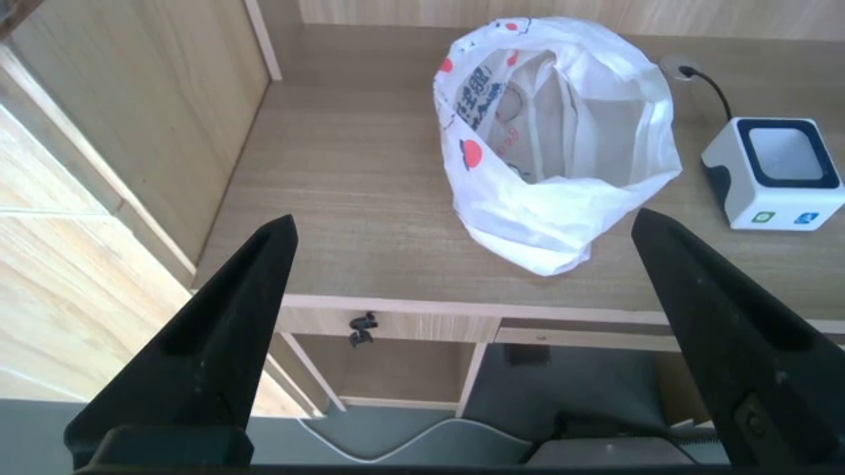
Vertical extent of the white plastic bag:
0.103 metres
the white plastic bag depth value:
0.560 metres
